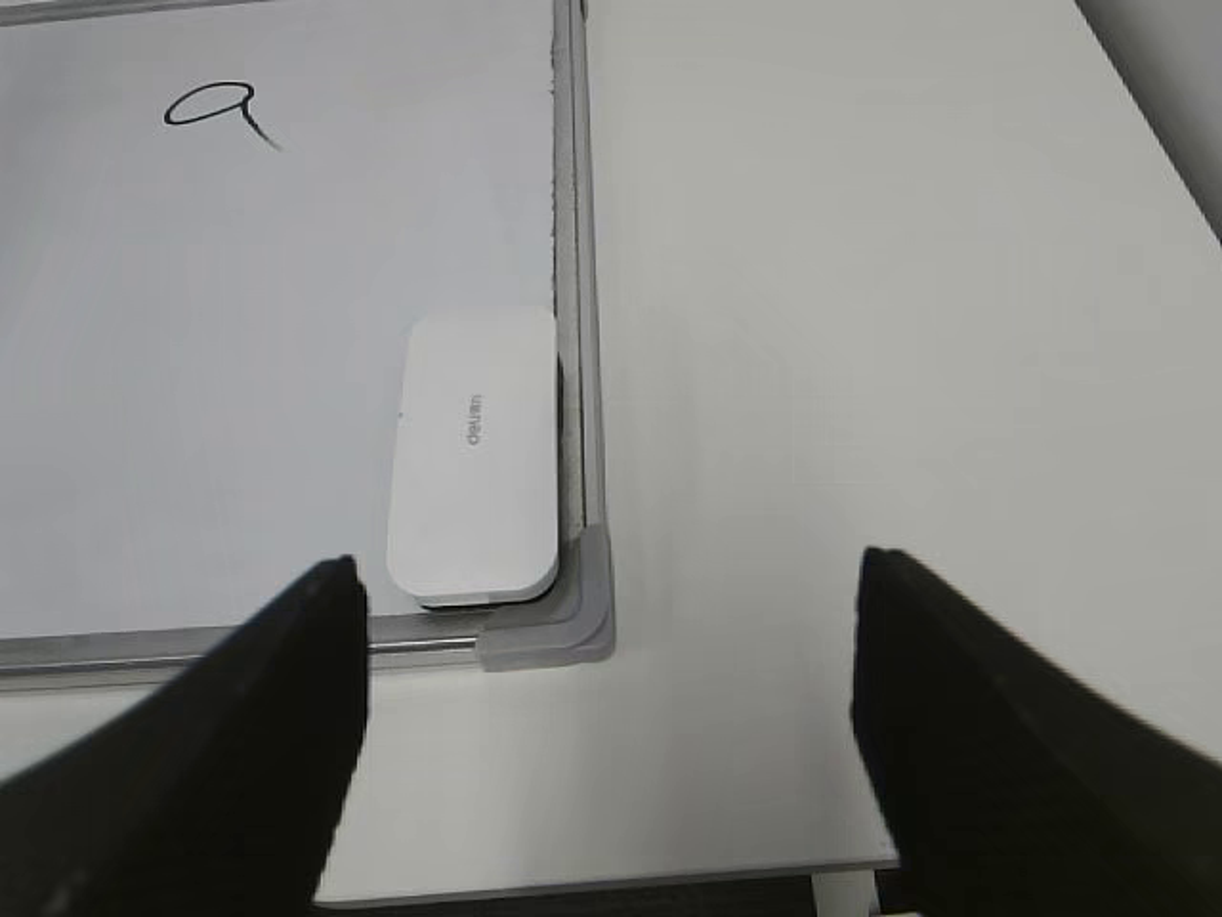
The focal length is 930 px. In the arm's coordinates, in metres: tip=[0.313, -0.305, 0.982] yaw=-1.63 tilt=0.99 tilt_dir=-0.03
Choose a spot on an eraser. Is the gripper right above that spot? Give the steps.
Eraser: pixel (474, 459)
Going straight down, the gripper lands at: (629, 859)
Gap right in the picture ≈ -0.055 m
Gap up in the picture ≈ 0.133 m
Picture right, in the arm's axes = (cos(yaw), sin(yaw)) = (cos(-1.63), sin(-1.63)) = (-0.059, -0.998)
Picture up, in the arm's axes = (-sin(yaw), cos(yaw)) = (0.998, -0.059)
Move = gap right × picture right + gap up × picture up = -0.055 × (-0.059, -0.998) + 0.133 × (0.998, -0.059) = (0.136, 0.047) m
Target = tip + move = (0.313, -0.305) + (0.136, 0.047) = (0.449, -0.258) m
Length of the move = √(0.136² + 0.047²) = 0.144 m
Lined up (within 0.02 m)? 0.144 ≥ 0.02, so no
